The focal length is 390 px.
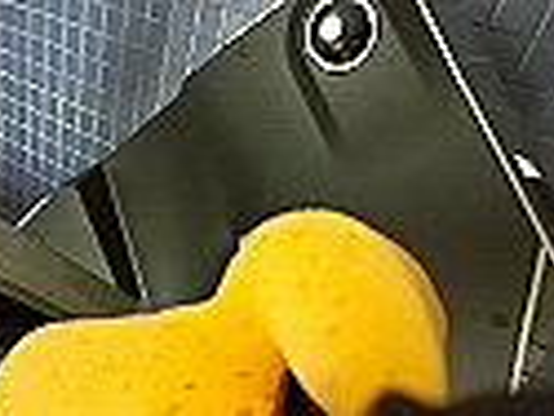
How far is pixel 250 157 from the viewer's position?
1.136 feet

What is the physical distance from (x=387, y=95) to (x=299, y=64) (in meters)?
0.075

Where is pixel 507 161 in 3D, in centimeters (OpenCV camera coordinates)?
(14.9, -3.0, 25.2)

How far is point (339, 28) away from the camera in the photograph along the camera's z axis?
0.874 feet

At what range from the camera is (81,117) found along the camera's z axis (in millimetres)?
819

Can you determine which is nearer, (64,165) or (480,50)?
(480,50)

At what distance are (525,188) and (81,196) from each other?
1.511 feet

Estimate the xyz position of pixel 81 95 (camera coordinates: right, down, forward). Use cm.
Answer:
(-40.8, -23.7, 80.2)

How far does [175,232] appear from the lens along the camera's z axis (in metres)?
0.449

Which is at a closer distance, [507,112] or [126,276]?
[507,112]

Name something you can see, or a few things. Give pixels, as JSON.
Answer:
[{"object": "sponge", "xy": [272, 320]}]

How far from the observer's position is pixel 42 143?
0.898 metres

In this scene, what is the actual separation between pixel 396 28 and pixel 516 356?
23.8 cm

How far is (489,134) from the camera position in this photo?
10.01 inches

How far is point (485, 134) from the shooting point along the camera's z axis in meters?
0.255

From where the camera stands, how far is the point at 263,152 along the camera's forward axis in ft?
1.110

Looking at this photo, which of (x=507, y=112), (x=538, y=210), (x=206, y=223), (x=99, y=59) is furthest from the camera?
(x=99, y=59)

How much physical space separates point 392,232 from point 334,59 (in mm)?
135
